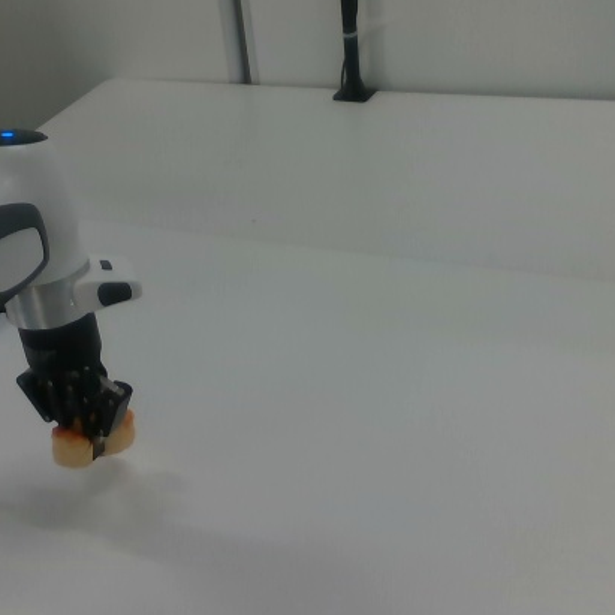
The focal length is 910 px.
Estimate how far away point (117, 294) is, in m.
0.87
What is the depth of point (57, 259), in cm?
82.6
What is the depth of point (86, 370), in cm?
89.6
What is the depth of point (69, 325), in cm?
87.3
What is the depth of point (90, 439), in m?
0.95
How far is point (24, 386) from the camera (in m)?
0.95
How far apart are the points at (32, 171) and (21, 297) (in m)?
0.12
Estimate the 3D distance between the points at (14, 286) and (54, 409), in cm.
21.7
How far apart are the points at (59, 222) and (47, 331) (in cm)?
11.7
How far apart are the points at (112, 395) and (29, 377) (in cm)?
11.1
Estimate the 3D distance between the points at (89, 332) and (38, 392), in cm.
11.4
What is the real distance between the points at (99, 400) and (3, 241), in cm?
25.5
